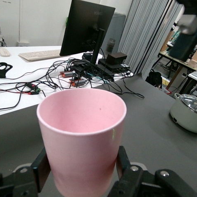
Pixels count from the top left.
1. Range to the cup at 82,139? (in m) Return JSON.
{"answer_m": 0.090}
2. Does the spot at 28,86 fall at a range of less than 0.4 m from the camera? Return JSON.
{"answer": false}
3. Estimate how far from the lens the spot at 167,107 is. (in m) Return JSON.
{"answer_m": 1.131}
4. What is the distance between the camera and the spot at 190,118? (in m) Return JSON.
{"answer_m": 0.907}
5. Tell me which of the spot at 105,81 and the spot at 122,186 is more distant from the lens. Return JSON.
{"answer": "spot at 105,81"}
